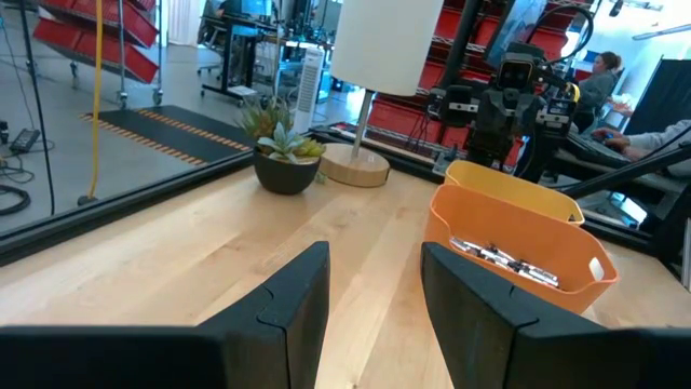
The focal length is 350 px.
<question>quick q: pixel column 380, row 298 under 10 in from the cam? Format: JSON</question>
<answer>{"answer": false}</answer>
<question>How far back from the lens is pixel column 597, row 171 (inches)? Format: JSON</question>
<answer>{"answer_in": 40.8}</answer>
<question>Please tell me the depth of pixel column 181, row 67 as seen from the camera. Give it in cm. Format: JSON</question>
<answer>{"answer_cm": 456.8}</answer>
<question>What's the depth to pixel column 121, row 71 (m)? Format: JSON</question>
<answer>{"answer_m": 3.303}</answer>
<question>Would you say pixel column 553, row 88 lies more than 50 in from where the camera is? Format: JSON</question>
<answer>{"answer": false}</answer>
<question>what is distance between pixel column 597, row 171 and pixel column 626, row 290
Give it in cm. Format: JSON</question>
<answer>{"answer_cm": 68.2}</answer>
